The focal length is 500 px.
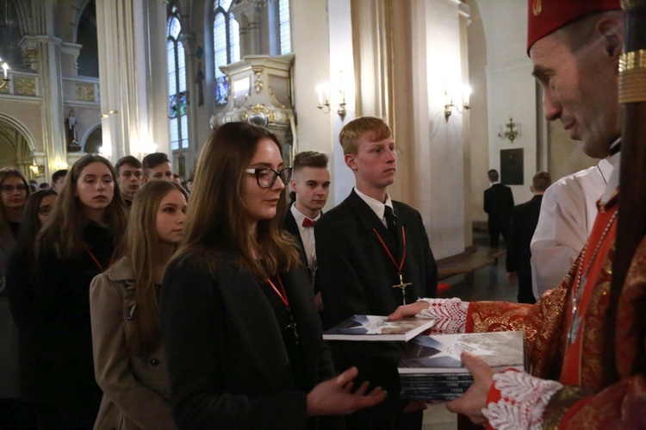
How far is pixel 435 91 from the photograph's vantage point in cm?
737

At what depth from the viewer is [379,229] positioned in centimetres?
245

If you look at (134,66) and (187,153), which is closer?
(134,66)

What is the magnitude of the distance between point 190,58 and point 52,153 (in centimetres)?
753

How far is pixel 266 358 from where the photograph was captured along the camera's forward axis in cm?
142

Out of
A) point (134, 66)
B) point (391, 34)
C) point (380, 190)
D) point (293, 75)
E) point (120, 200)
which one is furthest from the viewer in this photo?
point (134, 66)

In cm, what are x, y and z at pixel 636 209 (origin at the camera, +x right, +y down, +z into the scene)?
(51, -1, 81)

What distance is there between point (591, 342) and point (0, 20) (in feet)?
97.1

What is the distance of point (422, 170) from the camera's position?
283 inches

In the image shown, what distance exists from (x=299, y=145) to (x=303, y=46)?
173 centimetres

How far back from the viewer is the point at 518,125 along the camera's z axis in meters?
11.5

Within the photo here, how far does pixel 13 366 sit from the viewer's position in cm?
325

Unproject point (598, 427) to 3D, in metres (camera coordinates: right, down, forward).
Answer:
(0.44, 0.34, 0.79)

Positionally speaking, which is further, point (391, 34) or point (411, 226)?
point (391, 34)

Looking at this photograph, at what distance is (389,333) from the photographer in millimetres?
1339

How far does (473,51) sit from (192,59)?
52.1 ft

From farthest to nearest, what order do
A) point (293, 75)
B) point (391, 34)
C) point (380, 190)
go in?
point (293, 75) > point (391, 34) > point (380, 190)

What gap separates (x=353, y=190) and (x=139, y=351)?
4.16 ft

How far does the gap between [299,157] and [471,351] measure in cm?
281

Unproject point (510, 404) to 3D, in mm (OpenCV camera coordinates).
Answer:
(351, 355, 934)

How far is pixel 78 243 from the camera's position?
2730mm

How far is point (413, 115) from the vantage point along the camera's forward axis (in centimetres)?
712

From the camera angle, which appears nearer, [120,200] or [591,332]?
[591,332]
